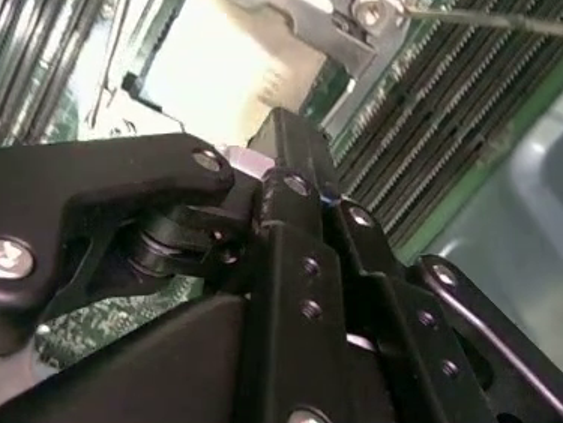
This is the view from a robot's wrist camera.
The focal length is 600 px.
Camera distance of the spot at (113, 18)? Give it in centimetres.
Approx. 16.8 centimetres
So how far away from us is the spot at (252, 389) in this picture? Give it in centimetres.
Approx. 6.9 centimetres
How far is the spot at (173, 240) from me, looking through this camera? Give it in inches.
Approx. 4.2 inches
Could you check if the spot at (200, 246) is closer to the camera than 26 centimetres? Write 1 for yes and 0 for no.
1
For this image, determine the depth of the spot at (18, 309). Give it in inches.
Approx. 2.6 inches
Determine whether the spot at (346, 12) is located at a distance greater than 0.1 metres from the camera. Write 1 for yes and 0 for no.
1
